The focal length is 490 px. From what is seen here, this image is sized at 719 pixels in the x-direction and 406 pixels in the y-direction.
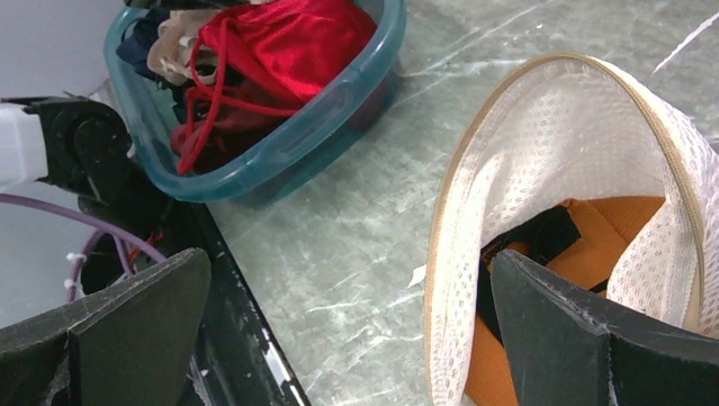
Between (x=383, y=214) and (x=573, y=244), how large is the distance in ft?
0.51

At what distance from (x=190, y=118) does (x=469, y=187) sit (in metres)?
0.27

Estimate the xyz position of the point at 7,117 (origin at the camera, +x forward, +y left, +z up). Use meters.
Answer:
(0.341, 0.245, 0.060)

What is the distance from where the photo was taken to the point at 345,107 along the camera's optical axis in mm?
347

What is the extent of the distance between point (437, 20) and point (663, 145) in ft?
1.08

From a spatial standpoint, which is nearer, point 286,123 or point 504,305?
point 504,305

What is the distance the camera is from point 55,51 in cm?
61.9

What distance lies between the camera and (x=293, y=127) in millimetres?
342

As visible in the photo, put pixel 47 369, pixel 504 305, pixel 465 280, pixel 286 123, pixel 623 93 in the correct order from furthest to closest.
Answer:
pixel 286 123, pixel 465 280, pixel 623 93, pixel 504 305, pixel 47 369

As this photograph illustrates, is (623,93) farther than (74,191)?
No

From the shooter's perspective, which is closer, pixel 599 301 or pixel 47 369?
pixel 47 369

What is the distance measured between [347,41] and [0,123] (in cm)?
25.3

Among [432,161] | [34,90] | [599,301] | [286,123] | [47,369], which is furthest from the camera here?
[34,90]

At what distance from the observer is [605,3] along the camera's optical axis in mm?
380

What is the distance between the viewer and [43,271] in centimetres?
53.0

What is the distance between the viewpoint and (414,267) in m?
0.34

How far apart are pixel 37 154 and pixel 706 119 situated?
0.46 meters

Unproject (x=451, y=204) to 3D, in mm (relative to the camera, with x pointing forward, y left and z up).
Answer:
(234, -44, -1)

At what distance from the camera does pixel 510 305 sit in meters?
0.13

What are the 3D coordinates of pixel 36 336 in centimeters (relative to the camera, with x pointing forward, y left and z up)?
(8.2, 5.4, -2.2)

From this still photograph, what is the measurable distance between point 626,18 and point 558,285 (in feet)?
1.12

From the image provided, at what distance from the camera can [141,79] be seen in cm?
49.8

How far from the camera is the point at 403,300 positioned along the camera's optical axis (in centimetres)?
33.6
